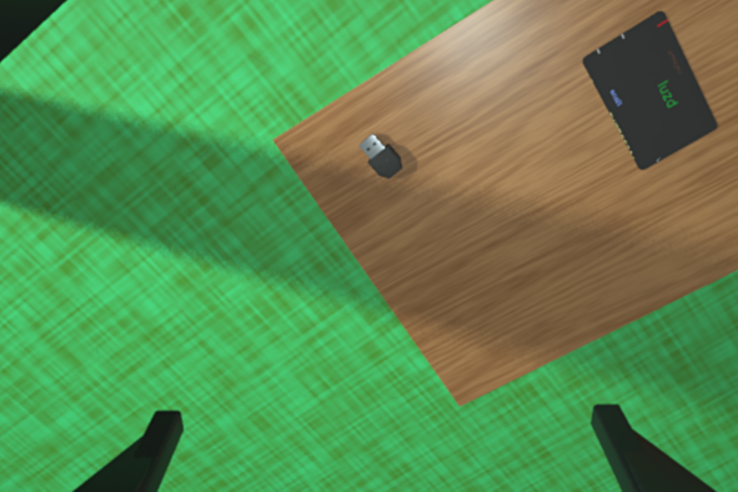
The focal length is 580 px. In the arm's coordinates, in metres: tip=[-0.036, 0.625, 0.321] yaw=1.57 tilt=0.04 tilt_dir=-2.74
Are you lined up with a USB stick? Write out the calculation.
USB stick: pixel (381, 156)
Going straight down, the gripper lands at: (387, 163)
Error right in the picture ~ -0.004 m
Error up in the picture ~ 0.005 m
Picture right, in the arm's axes = (cos(yaw), sin(yaw)) = (cos(1.57), sin(1.57)) = (0.001, 1.000)
Picture up, in the arm's axes = (-sin(yaw), cos(yaw)) = (-1.000, 0.001)
Move = error right * picture right + error up * picture up = -0.004 * (0.001, 1.000) + 0.005 * (-1.000, 0.001) = (-0.005, -0.004) m
Target = tip + move = (-0.036, 0.625) + (-0.005, -0.004) = (-0.041, 0.621) m
Length of the move = sqrt((-0.005)**2 + (-0.004)**2) = 0.006 m
Lined up (within 0.02 m)? 0.006 < 0.02, so yes
